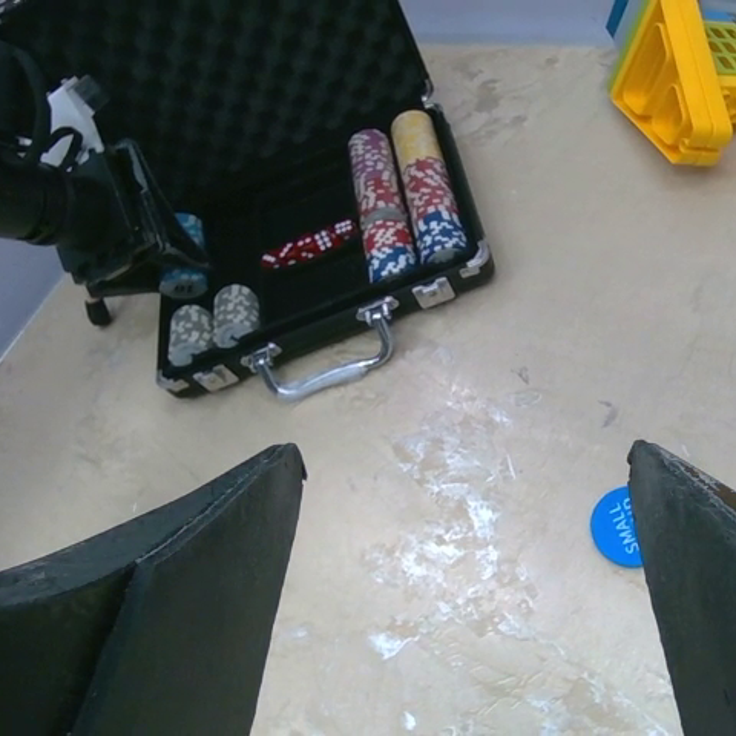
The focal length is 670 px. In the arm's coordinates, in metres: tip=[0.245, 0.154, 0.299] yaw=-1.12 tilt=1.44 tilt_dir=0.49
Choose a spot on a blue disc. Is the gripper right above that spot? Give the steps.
Blue disc: pixel (614, 517)
Going straight down, the gripper lands at: (626, 707)
Gap right in the picture ≈ 0.010 m
Gap up in the picture ≈ 0.105 m
Picture right, in the arm's axes = (cos(yaw), sin(yaw)) = (cos(-1.12), sin(-1.12)) = (0.436, -0.900)
Picture up, in the arm's axes = (-sin(yaw), cos(yaw)) = (0.900, 0.436)
Move = gap right × picture right + gap up × picture up = 0.010 × (0.436, -0.900) + 0.105 × (0.900, 0.436) = (0.099, 0.037) m
Goal = tip + move = (0.245, 0.154) + (0.099, 0.037) = (0.344, 0.191) m
Length of the move = √(0.099² + 0.037²) = 0.106 m
Lined up (within 0.02 m)? 0.106 ≥ 0.02, so no
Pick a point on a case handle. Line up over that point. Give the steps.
Case handle: pixel (374, 315)
Going straight down, the gripper lands at: (626, 707)
Gap right in the picture ≈ -0.146 m
Gap up in the picture ≈ 0.275 m
Picture right, in the arm's axes = (cos(yaw), sin(yaw)) = (cos(-1.12), sin(-1.12)) = (0.436, -0.900)
Picture up, in the arm's axes = (-sin(yaw), cos(yaw)) = (0.900, 0.436)
Move = gap right × picture right + gap up × picture up = -0.146 × (0.436, -0.900) + 0.275 × (0.900, 0.436) = (0.184, 0.251) m
Goal = tip + move = (0.245, 0.154) + (0.184, 0.251) = (0.429, 0.405) m
Length of the move = √(0.184² + 0.251²) = 0.311 m
Lined up before the move (within 0.02 m)? 0.311 ≥ 0.02, so no
